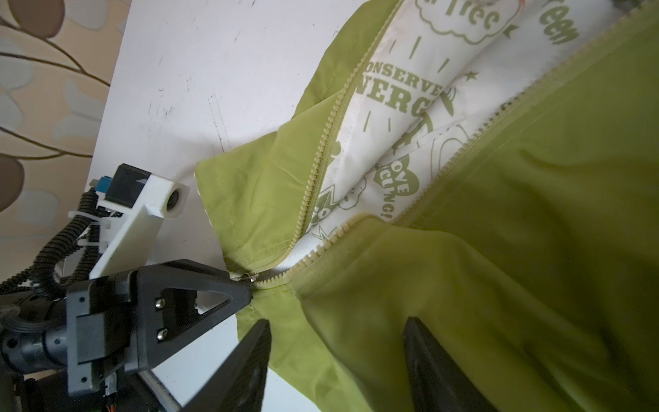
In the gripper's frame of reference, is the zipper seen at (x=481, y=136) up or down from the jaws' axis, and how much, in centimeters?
up by 5.8 centimeters
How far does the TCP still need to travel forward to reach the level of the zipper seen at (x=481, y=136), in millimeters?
approx. 72 millimeters
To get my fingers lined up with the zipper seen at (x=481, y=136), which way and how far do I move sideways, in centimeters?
right by 8.5 centimeters
